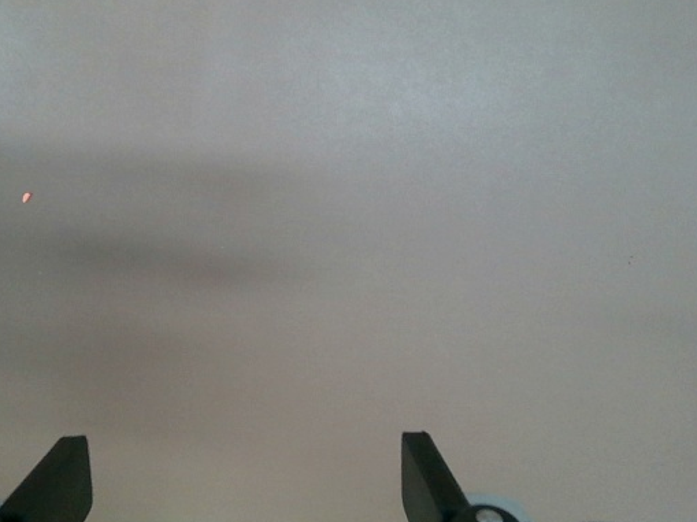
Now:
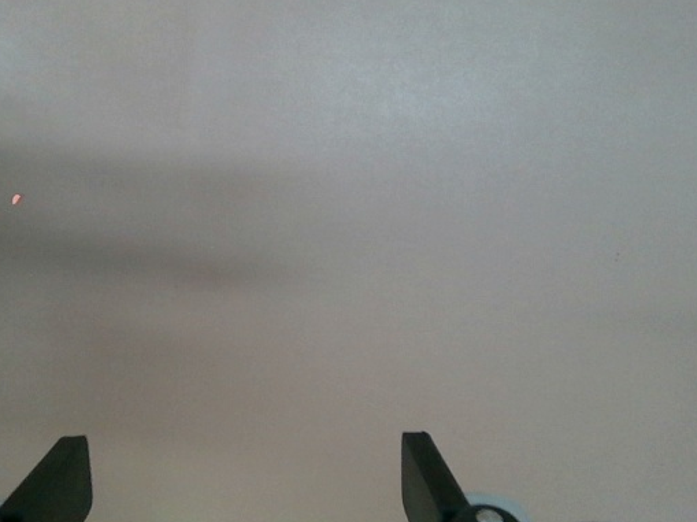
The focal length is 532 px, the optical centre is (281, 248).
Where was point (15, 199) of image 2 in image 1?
[25, 197]
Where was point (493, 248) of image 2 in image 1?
[504, 250]
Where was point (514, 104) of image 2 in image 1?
[526, 106]
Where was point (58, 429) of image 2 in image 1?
[61, 428]
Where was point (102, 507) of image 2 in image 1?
[107, 506]
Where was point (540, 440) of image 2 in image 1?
[549, 444]
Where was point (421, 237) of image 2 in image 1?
[431, 239]
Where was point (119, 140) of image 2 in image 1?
[129, 138]
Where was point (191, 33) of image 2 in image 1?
[202, 32]
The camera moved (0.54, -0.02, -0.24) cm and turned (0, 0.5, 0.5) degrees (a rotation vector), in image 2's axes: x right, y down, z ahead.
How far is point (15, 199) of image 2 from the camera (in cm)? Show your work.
Same point in image 1: (25, 197)
Lens distortion: small
With the camera's turn undone = (25, 197) rotated by (0, -0.5, -0.5) degrees = (19, 199)
Disparity in x = 19 - 15 = 4 px, too small to triangulate
Depth by eye: about 57.6 cm
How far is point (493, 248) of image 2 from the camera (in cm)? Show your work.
Same point in image 1: (504, 250)
Lens distortion: small
With the camera's turn undone = (504, 250) rotated by (0, -0.5, -0.5) degrees = (499, 248)
Disparity in x = 499 - 493 = 6 px, too small to triangulate
Depth by eye: about 56.1 cm
